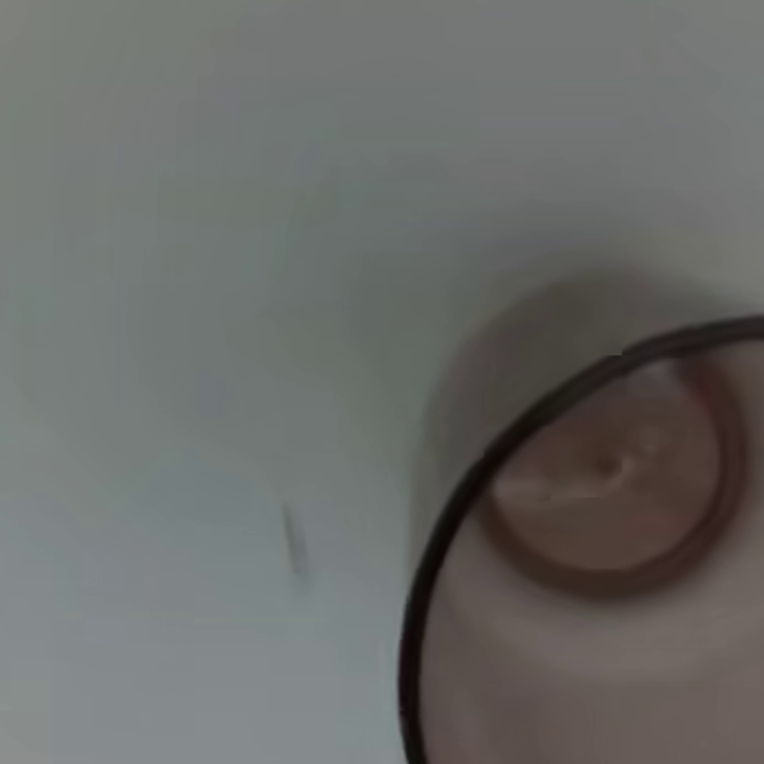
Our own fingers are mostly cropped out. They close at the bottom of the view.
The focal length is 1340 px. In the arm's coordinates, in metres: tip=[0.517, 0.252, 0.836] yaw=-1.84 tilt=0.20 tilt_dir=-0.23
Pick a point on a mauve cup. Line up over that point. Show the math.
Mauve cup: at (754, 511)
Spot straight below the gripper: (371, 447)
Gap right in the image ≈ 0.065 m
Gap up in the image ≈ -0.011 m
Image right, in the arm's axes = (cos(yaw), sin(yaw)) = (cos(-1.84), sin(-1.84)) = (-0.266, -0.964)
Image up, in the arm's axes = (-sin(yaw), cos(yaw)) = (0.964, -0.266)
Move = gap right * image right + gap up * image up = 0.065 * (-0.266, -0.964) + (-0.011) * (0.964, -0.266) = (-0.028, -0.060) m
Goal = tip + move = (0.517, 0.252) + (-0.028, -0.060) = (0.489, 0.192) m
Length of the move = sqrt((-0.028)^2 + (-0.060)^2) = 0.066 m
Already lined up (within 0.02 m)? 0.066 >= 0.02, so no
